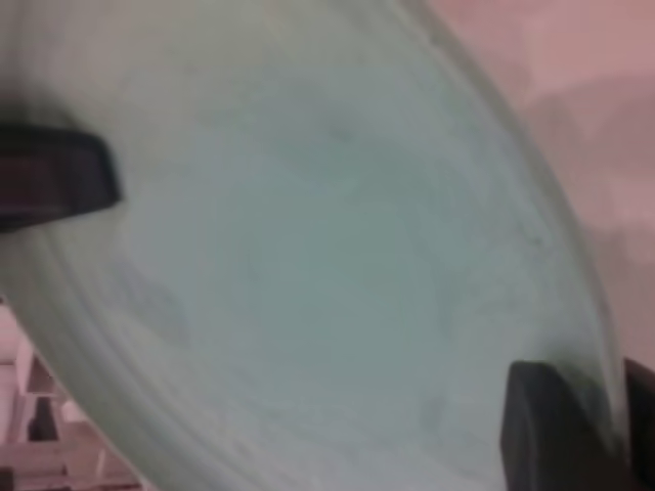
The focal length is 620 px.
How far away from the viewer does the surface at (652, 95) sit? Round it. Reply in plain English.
Estimated at 21 centimetres.

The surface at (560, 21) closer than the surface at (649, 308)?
No.

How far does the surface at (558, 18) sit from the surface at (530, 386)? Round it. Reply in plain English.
Around 19 centimetres, point to point.

